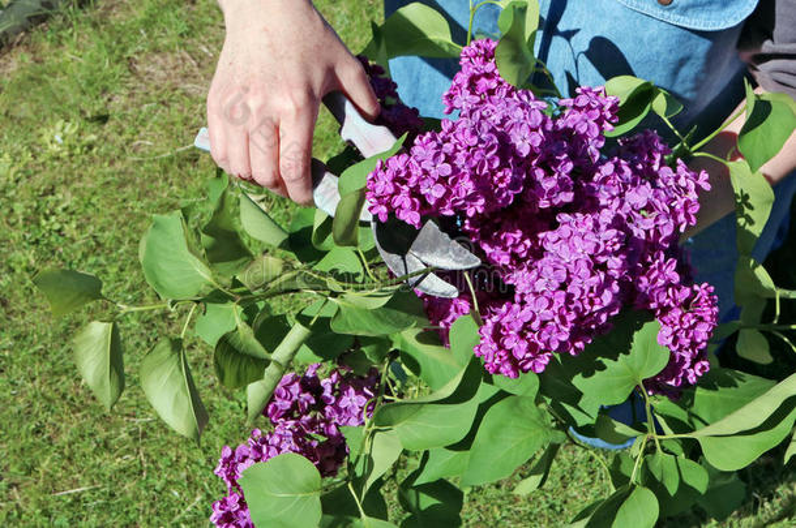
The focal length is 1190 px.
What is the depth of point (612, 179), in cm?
86.2
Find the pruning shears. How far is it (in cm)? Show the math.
Position in the image: (389, 232)
Edge pixels: (204, 128), (457, 295)
Apparent size = √((457 - 204)² + (295 - 128)²) = 303 px
True size ≈ 23.3 cm
Depth = focal length · true size / apparent size = 1190 · 23.3 / 303 = 91.5 cm
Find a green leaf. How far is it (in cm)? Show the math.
Position in the image: (435, 413)
Edge pixels: (379, 426), (479, 385)
Apparent size = √((479 - 379)² + (426 - 385)²) = 108 px
True size ≈ 8.2 cm
Depth = focal length · true size / apparent size = 1190 · 8.2 / 108 = 90.4 cm
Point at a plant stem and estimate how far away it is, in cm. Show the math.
Position in the image: (650, 416)
Edge pixels: (641, 382), (658, 450)
Apparent size = √((658 - 641)² + (450 - 382)²) = 70 px
True size ≈ 5.4 cm
Depth = focal length · true size / apparent size = 1190 · 5.4 / 70 = 91.8 cm
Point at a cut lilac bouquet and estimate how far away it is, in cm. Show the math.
Position in the image: (555, 222)
Edge pixels: (443, 123), (706, 355)
Apparent size = √((706 - 443)² + (355 - 123)²) = 351 px
True size ≈ 25.4 cm
Depth = focal length · true size / apparent size = 1190 · 25.4 / 351 = 86.1 cm
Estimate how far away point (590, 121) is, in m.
0.869
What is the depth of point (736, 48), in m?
1.151
